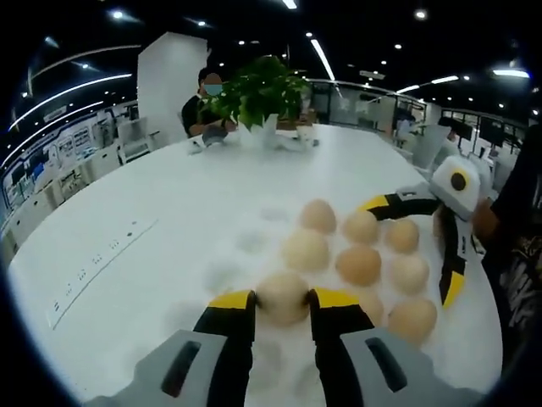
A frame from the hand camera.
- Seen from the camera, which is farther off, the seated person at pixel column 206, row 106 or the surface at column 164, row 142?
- the surface at column 164, row 142
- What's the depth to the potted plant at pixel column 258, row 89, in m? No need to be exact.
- around 0.44 m
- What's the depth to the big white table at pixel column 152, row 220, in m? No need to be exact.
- around 0.25 m
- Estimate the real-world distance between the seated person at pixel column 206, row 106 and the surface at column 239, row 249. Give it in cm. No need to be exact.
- around 59 cm
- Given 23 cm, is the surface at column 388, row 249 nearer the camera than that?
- yes
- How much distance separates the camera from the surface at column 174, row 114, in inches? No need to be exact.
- around 90 in
